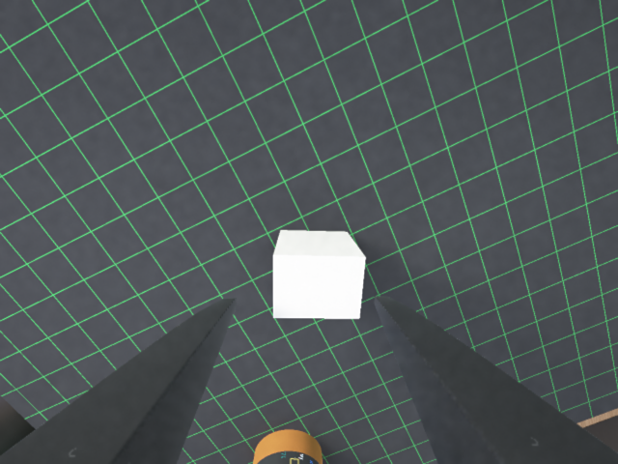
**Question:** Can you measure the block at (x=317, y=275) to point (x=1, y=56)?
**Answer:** Around 190 mm

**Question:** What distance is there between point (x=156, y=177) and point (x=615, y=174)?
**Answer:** Around 272 mm

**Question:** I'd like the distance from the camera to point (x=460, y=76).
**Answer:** Around 134 mm

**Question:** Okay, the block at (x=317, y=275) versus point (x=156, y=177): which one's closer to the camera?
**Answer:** The block at (x=317, y=275)

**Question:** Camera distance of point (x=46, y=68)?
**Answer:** Around 126 mm

